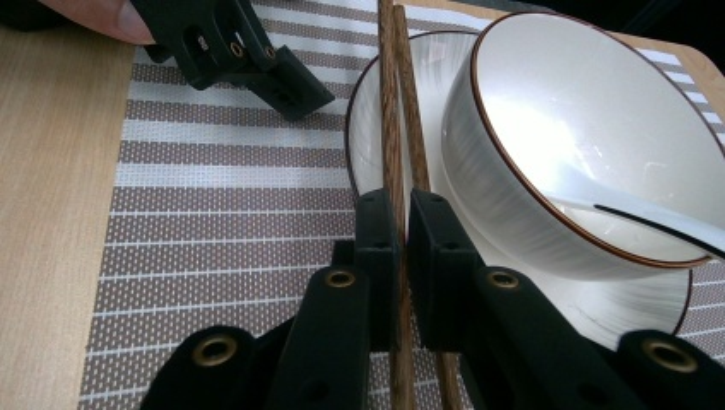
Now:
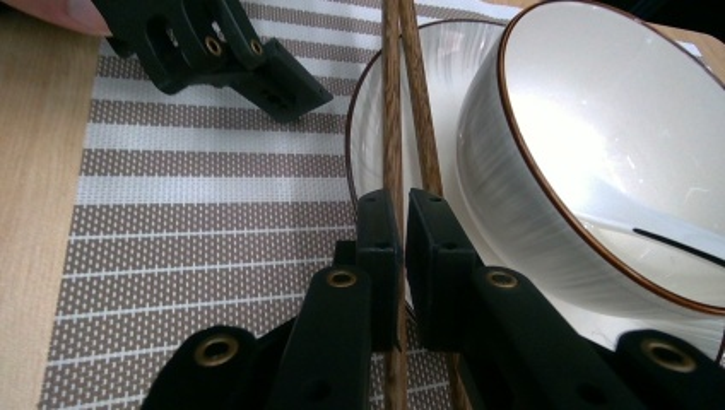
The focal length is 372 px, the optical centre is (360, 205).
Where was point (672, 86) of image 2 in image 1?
[631, 85]
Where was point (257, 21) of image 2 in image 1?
[269, 33]
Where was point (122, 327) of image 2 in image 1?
[153, 288]
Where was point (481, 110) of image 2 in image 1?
[458, 102]
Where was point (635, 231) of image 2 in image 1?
[596, 207]
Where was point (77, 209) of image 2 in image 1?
[116, 190]
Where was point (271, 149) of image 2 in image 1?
[280, 143]
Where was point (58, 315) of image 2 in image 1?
[102, 276]
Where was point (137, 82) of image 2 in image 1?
[165, 86]
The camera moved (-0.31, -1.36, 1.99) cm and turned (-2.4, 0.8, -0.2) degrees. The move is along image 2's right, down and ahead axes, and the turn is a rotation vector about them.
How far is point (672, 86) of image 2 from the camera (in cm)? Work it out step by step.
Match in image 1: (631, 85)
Lens distortion: small
With the camera's turn undone = (631, 85) rotated by (2.4, -0.8, 0.2) degrees = (627, 70)
Disparity in x = 627 - 672 = -45 px
Pixels from centre = 627 - 360 = 267 px
Depth = (focal length × move right - pixels from centre × move ahead) / disparity = (372 × (-0.31) - 267 × 1.99) / (-45) = (-115.32 - 531.33) / (-45) = -646.65 / (-45) = 14.4 cm
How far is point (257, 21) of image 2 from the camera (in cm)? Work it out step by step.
Match in image 1: (269, 33)
Lens distortion: small
With the camera's turn undone = (269, 33) rotated by (2.4, -0.8, 0.2) degrees = (262, 13)
Disparity in y = 13 - 21 = -8 px, too small to triangulate
Estimated depth ≈ 18.5 cm
